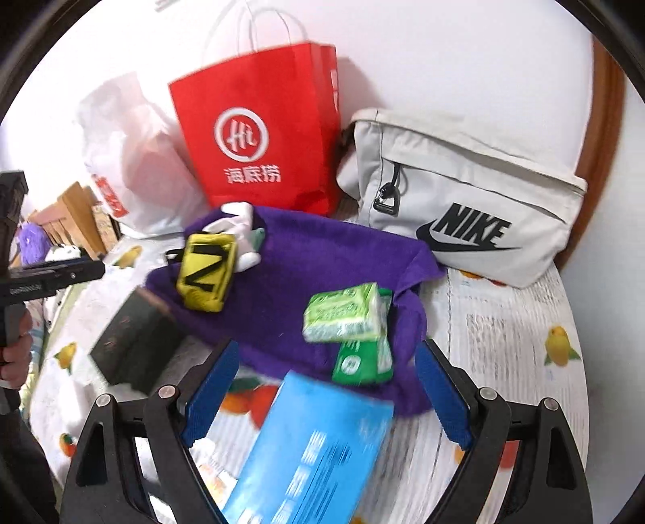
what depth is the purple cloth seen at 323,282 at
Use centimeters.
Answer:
30.6 cm.
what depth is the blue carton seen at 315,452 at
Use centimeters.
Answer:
13.6 cm.
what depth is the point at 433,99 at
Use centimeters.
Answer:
29.4 cm.
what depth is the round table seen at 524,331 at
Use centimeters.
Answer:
23.6 cm.
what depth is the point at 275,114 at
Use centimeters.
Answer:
26.2 cm.
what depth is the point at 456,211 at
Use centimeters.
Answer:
24.8 cm.
